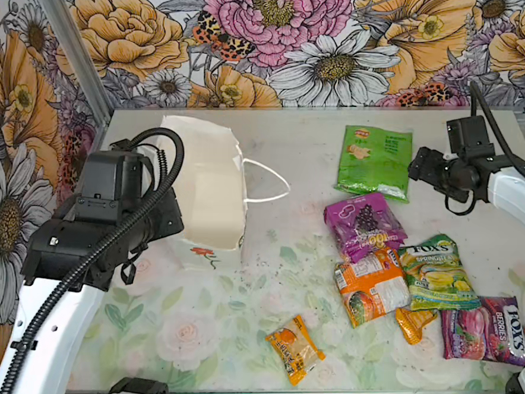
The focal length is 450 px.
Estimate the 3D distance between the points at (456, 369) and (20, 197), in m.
0.899
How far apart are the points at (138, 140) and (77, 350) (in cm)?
26.3
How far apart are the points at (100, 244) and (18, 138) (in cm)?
59.6
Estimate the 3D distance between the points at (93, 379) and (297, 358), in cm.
36.4
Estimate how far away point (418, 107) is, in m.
1.287
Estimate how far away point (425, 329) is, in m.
0.862
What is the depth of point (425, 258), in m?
0.923
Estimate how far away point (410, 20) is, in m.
1.063
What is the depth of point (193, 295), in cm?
89.6
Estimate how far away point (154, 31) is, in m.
1.072
